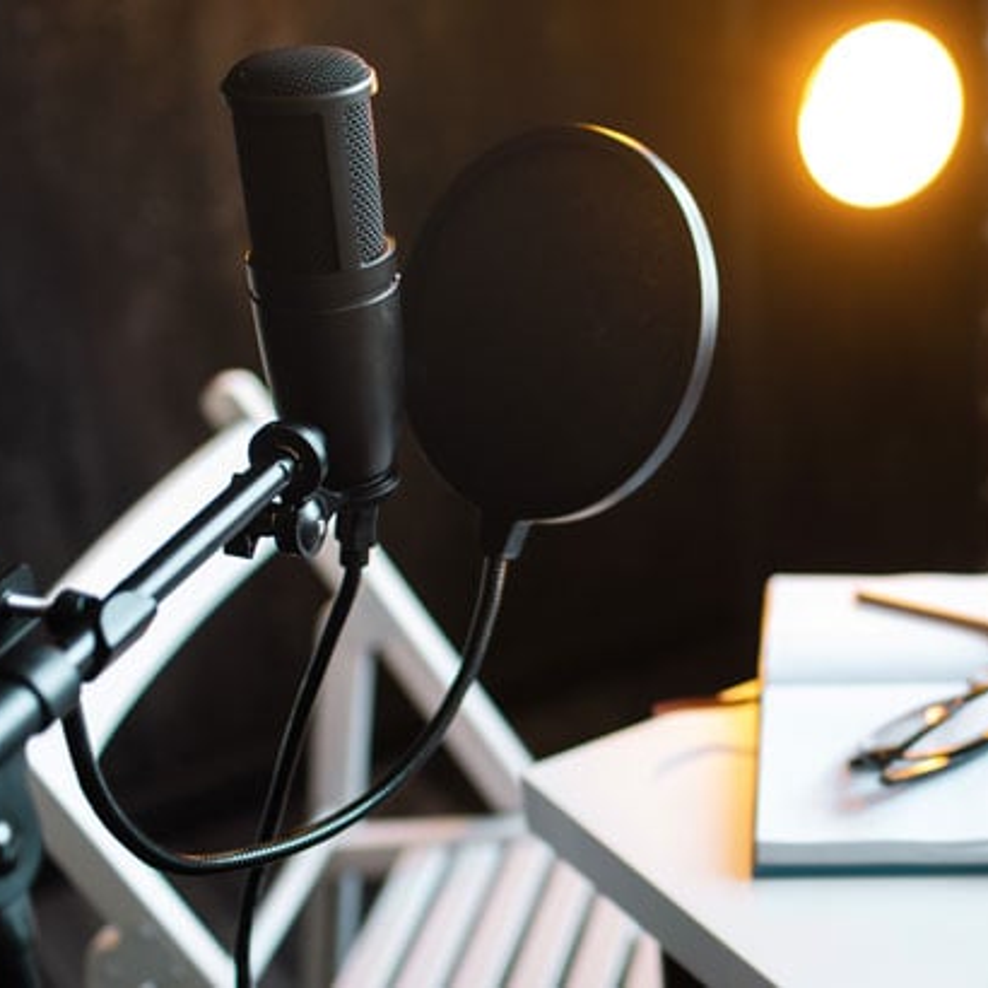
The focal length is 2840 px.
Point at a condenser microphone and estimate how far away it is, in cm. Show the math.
Location: (324, 256)
Endpoints: (290, 49), (372, 536)
Size in pixels = sqrt((372 - 290)^2 + (536 - 49)^2) = 494 px
Real size ≈ 18.4 cm
Depth = focal length * real size / size in pixels = 2840 * 18.4 / 494 = 105.8 cm
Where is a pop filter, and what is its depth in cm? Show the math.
Location: (557, 328)
Endpoints: (509, 555), (596, 131)
Size in pixels = sqrt((596 - 509)^2 + (555 - 131)^2) = 433 px
Real size ≈ 17.1 cm
Depth = focal length * real size / size in pixels = 2840 * 17.1 / 433 = 112.2 cm
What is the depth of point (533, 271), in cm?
112.2
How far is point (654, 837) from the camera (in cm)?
133.9
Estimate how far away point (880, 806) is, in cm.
132.8
